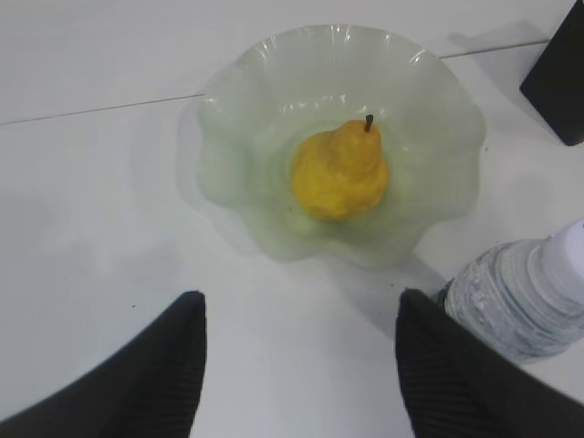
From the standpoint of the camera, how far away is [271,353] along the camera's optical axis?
0.32 meters

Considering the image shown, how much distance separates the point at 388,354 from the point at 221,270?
13.8 centimetres

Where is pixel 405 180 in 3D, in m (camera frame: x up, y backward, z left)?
(0.020, -0.373, -0.094)

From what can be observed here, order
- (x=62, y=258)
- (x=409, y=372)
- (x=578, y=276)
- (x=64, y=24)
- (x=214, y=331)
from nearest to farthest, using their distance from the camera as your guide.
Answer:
(x=409, y=372)
(x=578, y=276)
(x=214, y=331)
(x=62, y=258)
(x=64, y=24)

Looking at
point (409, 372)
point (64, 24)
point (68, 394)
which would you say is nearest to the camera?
point (68, 394)

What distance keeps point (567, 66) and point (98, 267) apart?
406 mm

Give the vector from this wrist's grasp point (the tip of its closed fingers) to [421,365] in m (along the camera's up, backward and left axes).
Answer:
(-0.004, 0.020, -0.026)

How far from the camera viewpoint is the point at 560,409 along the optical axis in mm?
67

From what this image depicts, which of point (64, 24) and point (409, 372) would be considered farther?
point (64, 24)

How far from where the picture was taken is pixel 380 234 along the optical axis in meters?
0.34

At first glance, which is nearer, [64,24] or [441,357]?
[441,357]

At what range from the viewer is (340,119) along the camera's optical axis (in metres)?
0.41

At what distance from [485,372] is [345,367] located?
0.824 feet

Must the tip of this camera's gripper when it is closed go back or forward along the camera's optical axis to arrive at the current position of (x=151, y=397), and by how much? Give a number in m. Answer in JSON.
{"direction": "back", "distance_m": 0.041}

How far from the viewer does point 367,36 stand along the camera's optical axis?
1.259ft

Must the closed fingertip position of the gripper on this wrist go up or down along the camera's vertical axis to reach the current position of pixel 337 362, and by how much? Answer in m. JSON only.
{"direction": "down", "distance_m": 0.080}

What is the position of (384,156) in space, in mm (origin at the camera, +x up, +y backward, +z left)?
(42, -387, -79)

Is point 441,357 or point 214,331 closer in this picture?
point 441,357

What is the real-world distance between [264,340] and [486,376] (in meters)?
0.26

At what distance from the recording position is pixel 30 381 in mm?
315

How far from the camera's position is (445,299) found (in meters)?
0.26

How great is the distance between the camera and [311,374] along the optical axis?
314 millimetres

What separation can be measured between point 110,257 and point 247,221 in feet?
0.40

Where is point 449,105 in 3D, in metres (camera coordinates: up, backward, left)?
(0.080, -0.362, -0.126)

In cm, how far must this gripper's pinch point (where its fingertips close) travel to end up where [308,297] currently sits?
22.1

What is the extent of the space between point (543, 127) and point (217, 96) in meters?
0.29

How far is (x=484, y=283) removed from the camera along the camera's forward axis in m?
0.21
